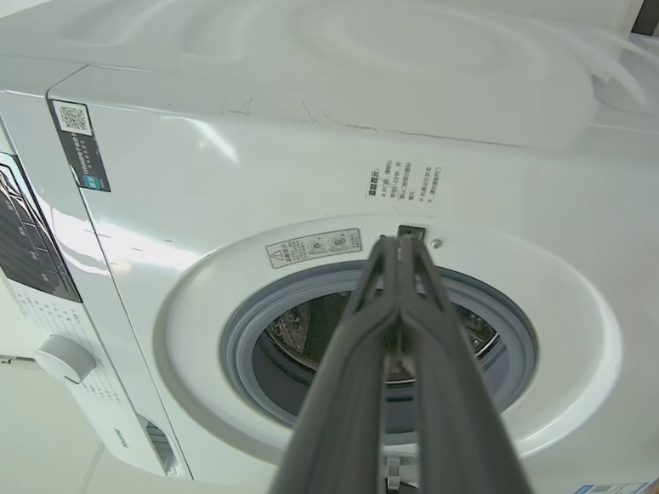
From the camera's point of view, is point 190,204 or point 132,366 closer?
point 190,204

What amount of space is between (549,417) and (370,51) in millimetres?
486

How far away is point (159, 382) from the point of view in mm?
492

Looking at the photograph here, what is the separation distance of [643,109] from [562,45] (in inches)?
8.84

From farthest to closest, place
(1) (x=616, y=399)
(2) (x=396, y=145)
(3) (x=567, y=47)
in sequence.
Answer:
(3) (x=567, y=47) > (1) (x=616, y=399) > (2) (x=396, y=145)

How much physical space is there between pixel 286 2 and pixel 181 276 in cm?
36.9

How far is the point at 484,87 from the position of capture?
34.1cm

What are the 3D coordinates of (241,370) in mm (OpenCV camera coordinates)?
(-94, 134, 485)

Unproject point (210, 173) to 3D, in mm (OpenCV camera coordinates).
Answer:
(-80, -51, 299)

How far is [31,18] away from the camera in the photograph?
1.273 feet

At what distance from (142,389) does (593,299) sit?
1.591 feet

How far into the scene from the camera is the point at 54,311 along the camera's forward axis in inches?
17.34

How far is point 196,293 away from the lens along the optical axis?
0.406 m

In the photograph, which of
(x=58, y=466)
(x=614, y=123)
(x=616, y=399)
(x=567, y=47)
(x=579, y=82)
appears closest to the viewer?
(x=614, y=123)

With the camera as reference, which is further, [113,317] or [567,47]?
[567,47]

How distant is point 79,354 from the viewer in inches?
18.53

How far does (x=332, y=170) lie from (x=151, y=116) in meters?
0.116

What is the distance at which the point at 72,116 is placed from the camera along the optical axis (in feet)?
0.934

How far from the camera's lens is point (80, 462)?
1.173 meters

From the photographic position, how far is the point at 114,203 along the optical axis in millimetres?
329

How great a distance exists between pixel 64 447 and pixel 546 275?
1321 mm

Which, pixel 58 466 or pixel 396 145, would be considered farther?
pixel 58 466

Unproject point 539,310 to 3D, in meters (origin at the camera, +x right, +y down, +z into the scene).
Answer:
(0.202, 0.062, 0.385)
